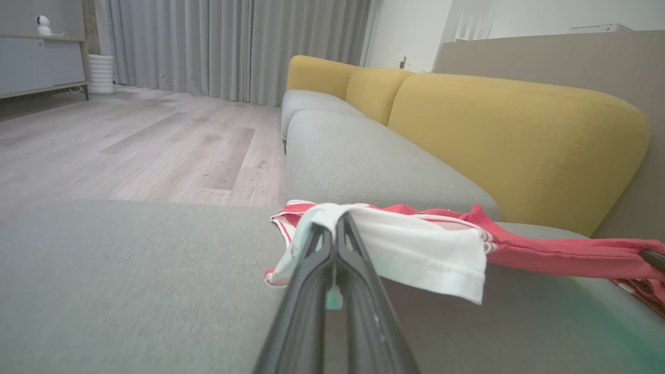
Which is further off, the point at (286, 182) or the point at (155, 263)?
the point at (286, 182)
Estimate the real-world distance between the point at (370, 24) and the point at (253, 178). Measure in metres.
2.81 meters
Need depth of the point at (370, 24) from the camera. Measure in metres.
3.05 meters
Along the viewing direction, how far away is the point at (334, 127)? Measure in metres.
1.06 meters
From the camera, how far is the point at (52, 78)? Measure in metres.
1.73 meters
Which has the larger distance to the camera, the point at (548, 105) or the point at (253, 178)?
the point at (253, 178)
